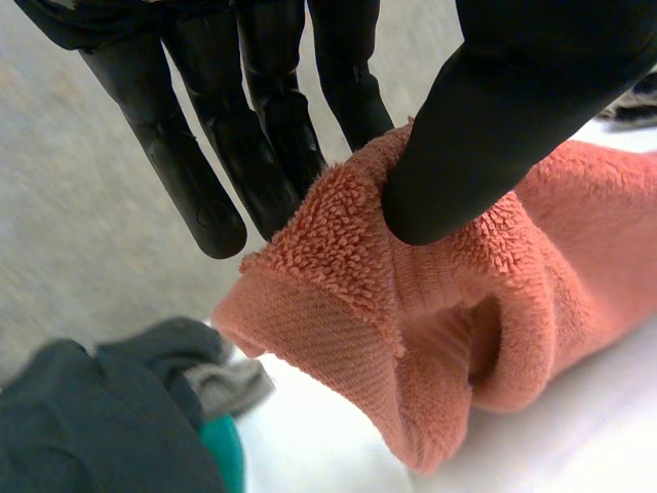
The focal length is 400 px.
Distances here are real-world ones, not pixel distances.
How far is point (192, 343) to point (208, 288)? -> Close to 10.3 in.
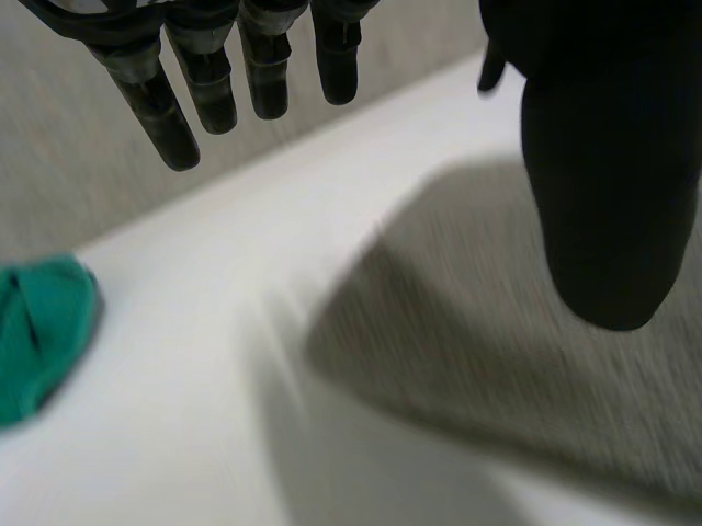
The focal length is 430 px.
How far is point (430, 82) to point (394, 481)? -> Close to 27.2 in.
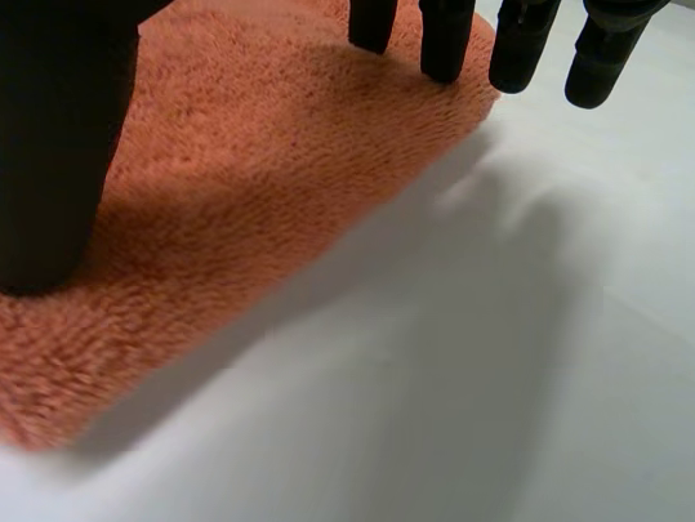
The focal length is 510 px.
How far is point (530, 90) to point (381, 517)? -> Close to 9.7 in.
